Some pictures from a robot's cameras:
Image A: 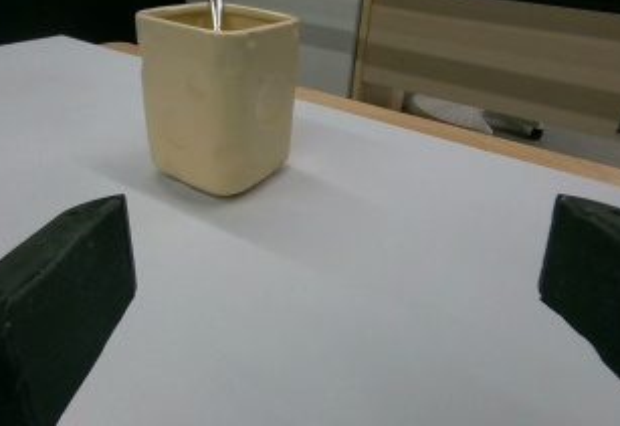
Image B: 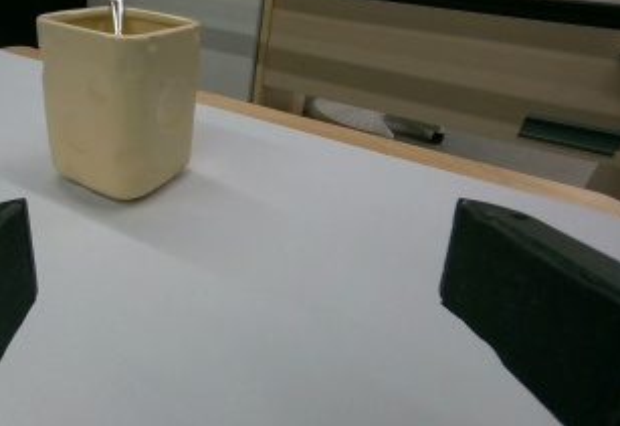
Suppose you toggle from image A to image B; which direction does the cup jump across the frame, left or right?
Left.
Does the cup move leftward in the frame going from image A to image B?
Yes.
